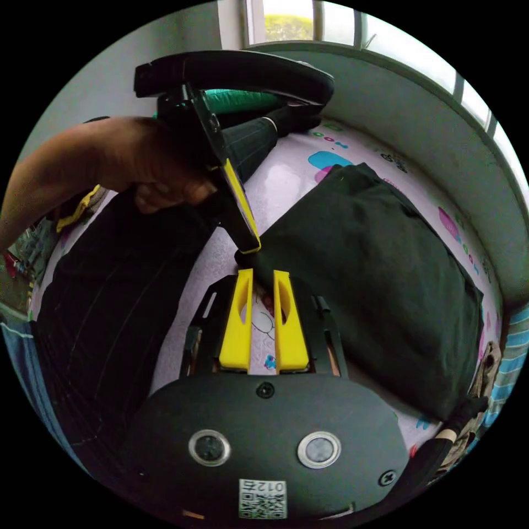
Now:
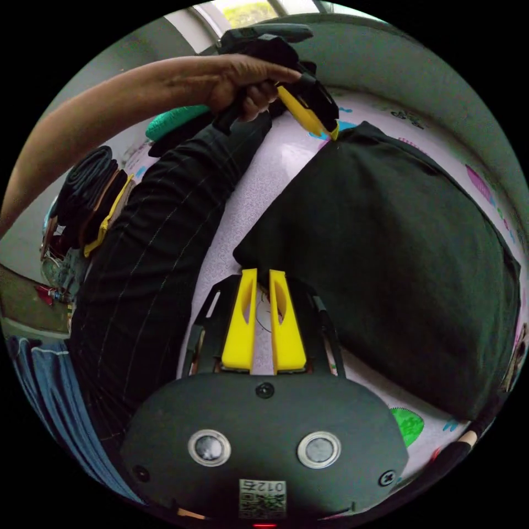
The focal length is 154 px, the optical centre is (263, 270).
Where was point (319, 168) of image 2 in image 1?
moved
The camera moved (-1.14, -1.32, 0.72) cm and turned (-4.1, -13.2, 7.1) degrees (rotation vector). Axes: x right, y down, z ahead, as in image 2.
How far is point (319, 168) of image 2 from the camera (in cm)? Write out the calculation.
Same point in image 1: it moved, so can't triangulate
Estimated depth ≈ 21.0 cm
